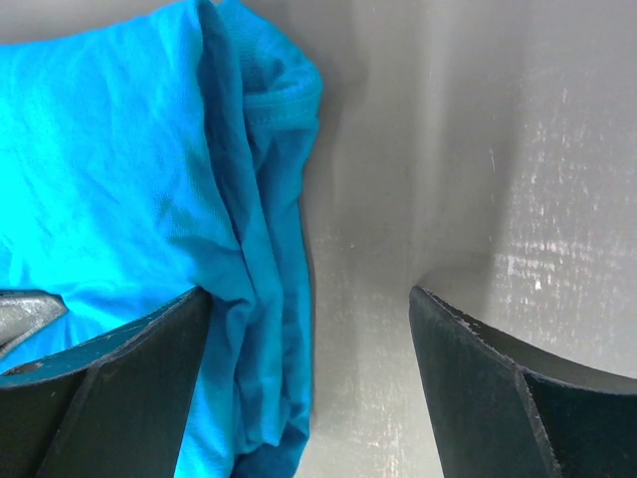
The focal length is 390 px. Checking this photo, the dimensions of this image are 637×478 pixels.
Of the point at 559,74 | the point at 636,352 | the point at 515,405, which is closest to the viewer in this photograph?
the point at 515,405

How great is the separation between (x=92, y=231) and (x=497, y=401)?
0.139 meters

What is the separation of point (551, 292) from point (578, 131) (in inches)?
2.17

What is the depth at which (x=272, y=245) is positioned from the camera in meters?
0.145

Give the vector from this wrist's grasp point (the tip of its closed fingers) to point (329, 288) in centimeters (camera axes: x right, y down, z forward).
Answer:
(0.8, -0.1, 1.3)

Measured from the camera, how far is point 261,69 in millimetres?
125

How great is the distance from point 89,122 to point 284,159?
0.210 feet

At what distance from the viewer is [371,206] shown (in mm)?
145

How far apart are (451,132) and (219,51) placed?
0.256 feet

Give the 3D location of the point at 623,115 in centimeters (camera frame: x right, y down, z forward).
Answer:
(9.0, -3.8, 11.4)

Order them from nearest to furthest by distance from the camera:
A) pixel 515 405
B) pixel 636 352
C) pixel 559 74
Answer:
pixel 515 405 < pixel 559 74 < pixel 636 352

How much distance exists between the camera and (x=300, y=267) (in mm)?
156

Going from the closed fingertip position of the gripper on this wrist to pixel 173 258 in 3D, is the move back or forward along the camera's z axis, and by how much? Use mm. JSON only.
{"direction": "back", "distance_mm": 18}

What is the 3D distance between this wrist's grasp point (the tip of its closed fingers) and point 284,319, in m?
0.017

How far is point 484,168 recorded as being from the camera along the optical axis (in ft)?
0.426

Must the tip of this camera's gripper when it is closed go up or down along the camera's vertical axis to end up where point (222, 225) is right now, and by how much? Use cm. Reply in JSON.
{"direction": "up", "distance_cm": 2.6}

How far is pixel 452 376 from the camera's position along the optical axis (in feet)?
0.341

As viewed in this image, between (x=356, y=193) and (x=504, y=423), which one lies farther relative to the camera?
(x=356, y=193)

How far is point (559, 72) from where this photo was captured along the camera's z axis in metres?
0.115

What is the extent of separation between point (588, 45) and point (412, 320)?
0.334ft

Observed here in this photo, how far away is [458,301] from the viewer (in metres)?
0.148

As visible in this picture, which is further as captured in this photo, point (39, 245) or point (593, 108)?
point (39, 245)

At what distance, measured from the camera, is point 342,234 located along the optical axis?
152mm

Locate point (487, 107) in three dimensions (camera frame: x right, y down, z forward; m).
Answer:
(0.054, -0.043, 0.123)

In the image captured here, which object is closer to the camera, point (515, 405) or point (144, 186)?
point (515, 405)

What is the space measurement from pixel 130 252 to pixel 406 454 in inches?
5.93

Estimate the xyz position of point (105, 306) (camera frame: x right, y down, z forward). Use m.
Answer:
(-0.084, 0.025, 0.153)
